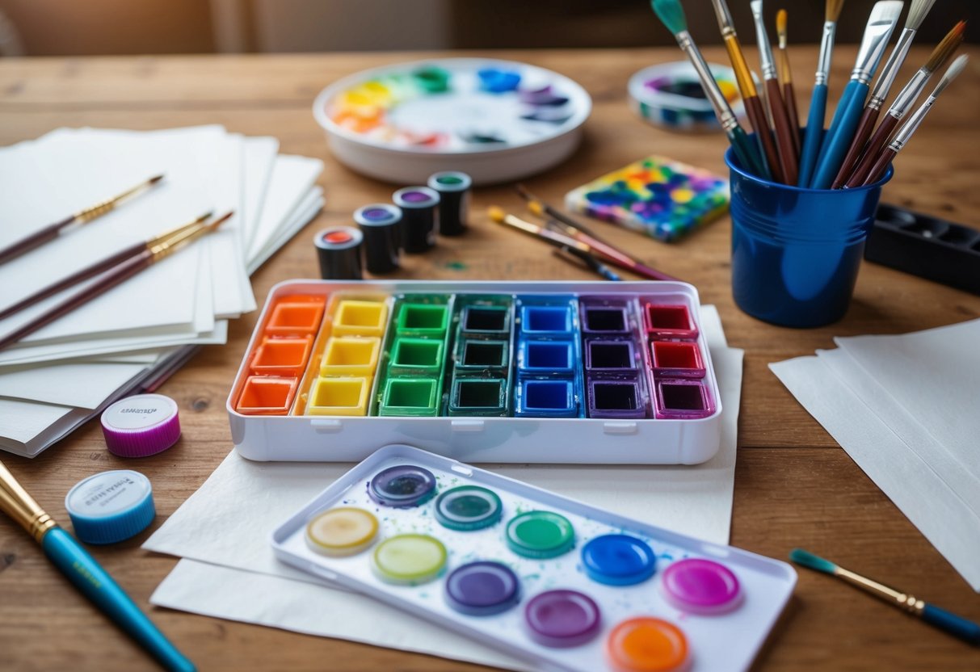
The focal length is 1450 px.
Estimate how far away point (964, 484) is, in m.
0.65
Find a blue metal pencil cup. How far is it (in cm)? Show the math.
Location: (796, 247)
Opposite edges: (794, 325), (800, 188)
Size in the image = √((800 - 794)² + (325 - 188)²) = 137 px
True size ≈ 7.1 cm
Depth = focal length · true size / size in the image = 1450 · 7.1 / 137 = 75.1 cm
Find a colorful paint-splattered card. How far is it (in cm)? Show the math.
Location: (653, 197)
Opposite edges: (565, 199), (727, 197)
Size in the image = √((727 - 565)² + (199 - 197)²) = 162 px
True size ≈ 10.0 cm
Depth = focal length · true size / size in the image = 1450 · 10.0 / 162 = 89.5 cm
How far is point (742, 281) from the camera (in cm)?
78.0
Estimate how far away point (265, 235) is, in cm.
85.5
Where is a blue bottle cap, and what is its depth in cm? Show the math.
Location: (111, 506)
Opposite edges: (69, 516), (152, 495)
Size in the image = √((152 - 69)² + (516 - 495)²) = 86 px
True size ≈ 3.8 cm
Depth = focal length · true size / size in the image = 1450 · 3.8 / 86 = 64.1 cm
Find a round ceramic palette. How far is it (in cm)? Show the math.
Location: (453, 119)
Opposite edges: (317, 119), (588, 114)
Size in the image = √((588 - 317)² + (119 - 114)²) = 271 px
True size ≈ 18.0 cm
Depth = focal length · true size / size in the image = 1450 · 18.0 / 271 = 96.3 cm
